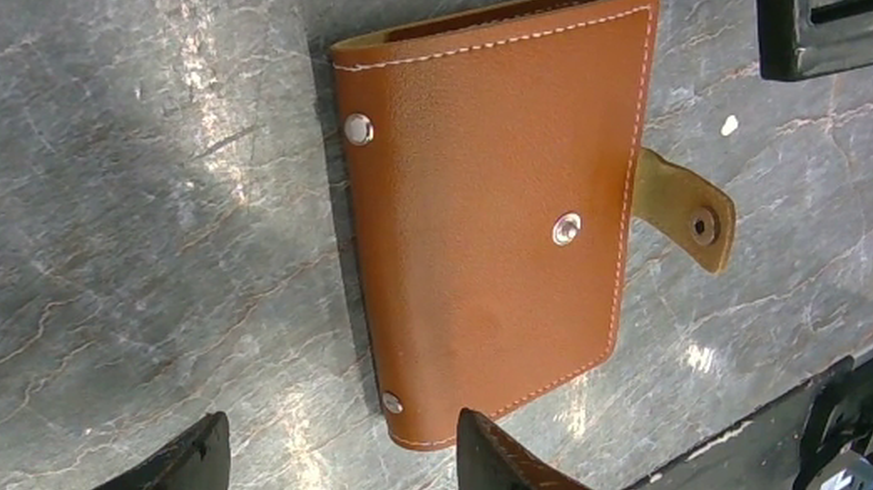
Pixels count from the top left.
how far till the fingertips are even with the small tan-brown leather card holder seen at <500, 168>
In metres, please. Approximately 0.045 metres.
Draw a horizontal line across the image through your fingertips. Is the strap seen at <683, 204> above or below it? In the image, the strap seen at <683, 204> is above the fingertips.
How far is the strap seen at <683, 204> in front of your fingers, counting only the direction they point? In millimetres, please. It's 54 millimetres.
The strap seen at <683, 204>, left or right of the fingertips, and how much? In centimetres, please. Probably 8.8 centimetres to the right.
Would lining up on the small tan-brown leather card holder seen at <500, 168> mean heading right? Yes
